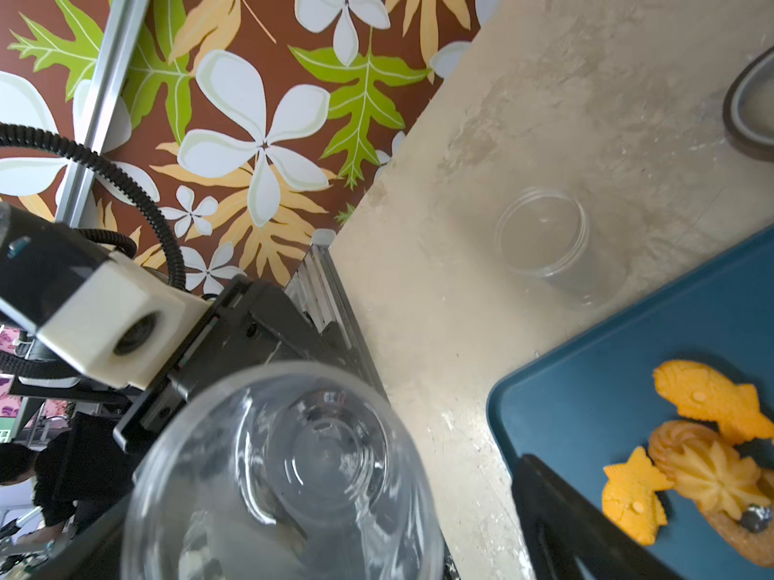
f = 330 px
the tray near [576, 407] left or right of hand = right
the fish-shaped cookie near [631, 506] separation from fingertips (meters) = 0.266
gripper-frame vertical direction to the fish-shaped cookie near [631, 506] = down
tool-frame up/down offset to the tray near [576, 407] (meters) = 0.127 down
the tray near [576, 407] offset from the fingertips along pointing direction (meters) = 0.151
